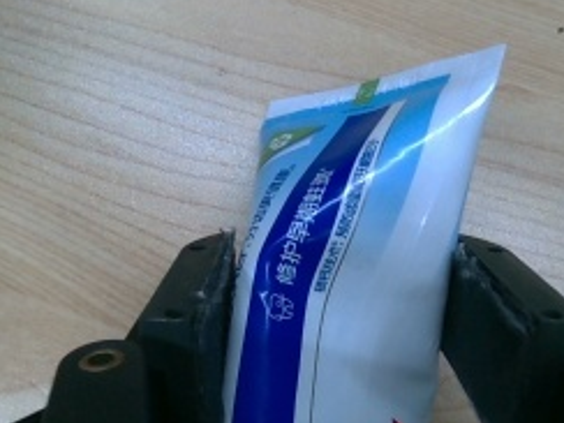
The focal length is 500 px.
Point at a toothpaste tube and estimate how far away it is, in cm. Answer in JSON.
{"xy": [370, 144], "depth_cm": 9.4}
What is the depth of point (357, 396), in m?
0.088
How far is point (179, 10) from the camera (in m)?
0.136
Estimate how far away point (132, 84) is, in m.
0.131
